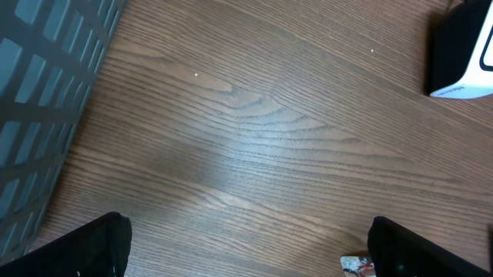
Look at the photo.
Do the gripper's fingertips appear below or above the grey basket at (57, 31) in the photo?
below
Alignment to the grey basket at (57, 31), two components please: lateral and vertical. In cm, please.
left: 10.4 cm, up: 6.5 cm
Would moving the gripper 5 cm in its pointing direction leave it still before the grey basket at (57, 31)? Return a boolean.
true
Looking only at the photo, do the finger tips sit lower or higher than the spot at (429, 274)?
higher
